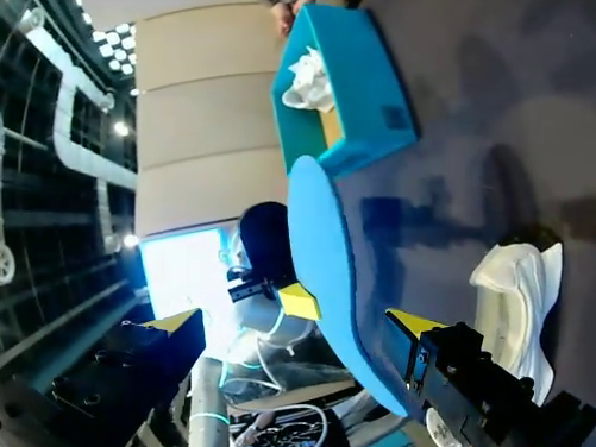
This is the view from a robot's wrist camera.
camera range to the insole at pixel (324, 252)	170 mm
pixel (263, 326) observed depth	412 mm
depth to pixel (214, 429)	403 mm
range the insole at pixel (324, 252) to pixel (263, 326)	301 mm
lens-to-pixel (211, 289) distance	1739 mm
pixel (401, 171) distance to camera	431 mm
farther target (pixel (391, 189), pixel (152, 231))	Pixel (152, 231)
